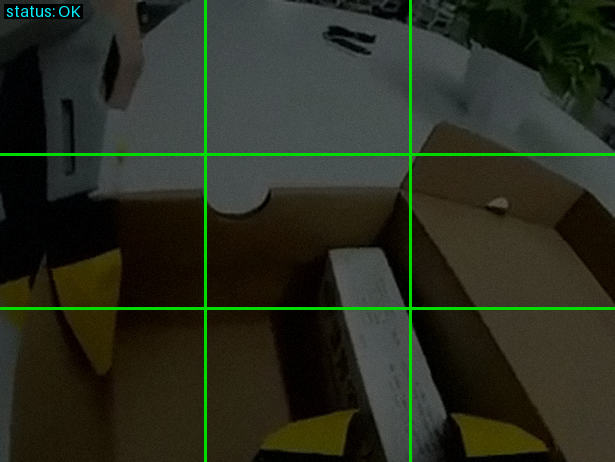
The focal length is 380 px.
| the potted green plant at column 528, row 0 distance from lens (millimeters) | 428 |
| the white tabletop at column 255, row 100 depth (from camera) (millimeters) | 465 |
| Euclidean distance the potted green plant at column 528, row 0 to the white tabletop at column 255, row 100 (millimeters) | 442 |
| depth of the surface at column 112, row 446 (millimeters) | 139 |
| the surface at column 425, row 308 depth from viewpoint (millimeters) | 150 |
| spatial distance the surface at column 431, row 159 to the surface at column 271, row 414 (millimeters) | 149 |
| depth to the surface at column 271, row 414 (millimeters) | 171 |
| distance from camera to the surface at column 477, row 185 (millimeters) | 190 |
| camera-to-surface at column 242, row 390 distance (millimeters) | 179 |
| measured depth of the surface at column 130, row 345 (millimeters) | 185 |
